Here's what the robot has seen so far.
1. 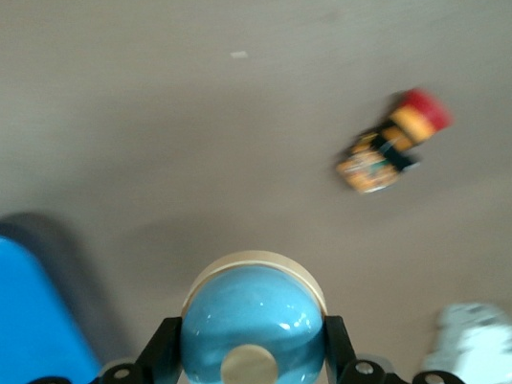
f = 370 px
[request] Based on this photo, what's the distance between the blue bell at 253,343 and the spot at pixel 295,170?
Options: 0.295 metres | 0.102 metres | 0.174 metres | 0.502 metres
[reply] 0.174 metres
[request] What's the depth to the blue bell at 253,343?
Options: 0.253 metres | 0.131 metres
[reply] 0.131 metres
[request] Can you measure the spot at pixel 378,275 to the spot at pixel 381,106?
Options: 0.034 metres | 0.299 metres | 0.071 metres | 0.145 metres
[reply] 0.145 metres
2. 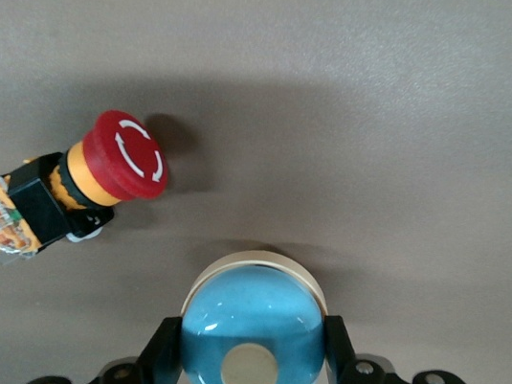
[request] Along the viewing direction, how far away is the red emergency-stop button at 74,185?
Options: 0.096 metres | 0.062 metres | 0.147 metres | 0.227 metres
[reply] 0.147 metres
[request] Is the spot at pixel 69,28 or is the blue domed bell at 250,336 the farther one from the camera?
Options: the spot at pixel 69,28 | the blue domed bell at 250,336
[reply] the spot at pixel 69,28
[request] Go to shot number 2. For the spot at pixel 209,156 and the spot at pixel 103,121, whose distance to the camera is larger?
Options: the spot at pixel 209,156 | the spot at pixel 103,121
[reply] the spot at pixel 209,156
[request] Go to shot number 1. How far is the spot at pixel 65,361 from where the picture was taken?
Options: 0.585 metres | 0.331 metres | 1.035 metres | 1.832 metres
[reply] 0.331 metres
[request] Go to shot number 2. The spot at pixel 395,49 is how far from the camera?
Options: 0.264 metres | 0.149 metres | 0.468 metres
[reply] 0.149 metres
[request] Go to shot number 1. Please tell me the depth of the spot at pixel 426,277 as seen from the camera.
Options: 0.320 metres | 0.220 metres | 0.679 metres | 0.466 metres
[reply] 0.320 metres
